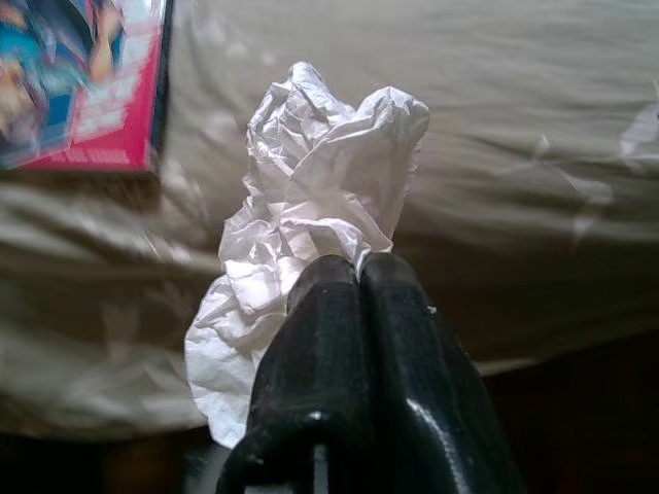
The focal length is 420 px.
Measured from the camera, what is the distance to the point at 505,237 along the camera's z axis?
11.44 inches

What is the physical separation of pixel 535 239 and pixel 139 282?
284 millimetres

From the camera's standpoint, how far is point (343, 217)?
120mm

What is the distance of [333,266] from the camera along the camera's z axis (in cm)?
8.7

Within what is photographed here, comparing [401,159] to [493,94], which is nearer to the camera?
[401,159]

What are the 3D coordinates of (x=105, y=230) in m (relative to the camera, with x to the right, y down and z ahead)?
(-0.152, -0.013, 0.280)

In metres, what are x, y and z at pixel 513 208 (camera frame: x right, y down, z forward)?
(0.132, -0.029, 0.293)

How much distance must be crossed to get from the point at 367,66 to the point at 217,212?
16.1cm

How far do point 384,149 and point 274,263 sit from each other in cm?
4.6

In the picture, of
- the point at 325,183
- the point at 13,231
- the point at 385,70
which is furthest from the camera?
the point at 385,70

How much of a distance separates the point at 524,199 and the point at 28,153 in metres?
0.342

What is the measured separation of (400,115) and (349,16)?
260 millimetres

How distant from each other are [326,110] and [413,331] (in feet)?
0.278

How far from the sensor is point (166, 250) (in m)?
0.287

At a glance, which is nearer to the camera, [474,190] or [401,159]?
[401,159]

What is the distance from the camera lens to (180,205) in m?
0.285

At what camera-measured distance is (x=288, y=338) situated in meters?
0.064

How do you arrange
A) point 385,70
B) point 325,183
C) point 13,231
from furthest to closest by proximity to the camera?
point 385,70, point 13,231, point 325,183

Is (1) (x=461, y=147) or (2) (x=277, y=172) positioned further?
(1) (x=461, y=147)

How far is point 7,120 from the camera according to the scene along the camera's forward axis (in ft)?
0.907

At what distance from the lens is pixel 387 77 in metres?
0.314

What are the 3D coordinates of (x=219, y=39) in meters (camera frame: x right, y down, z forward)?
(-0.083, -0.160, 0.313)

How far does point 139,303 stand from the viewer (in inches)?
11.70
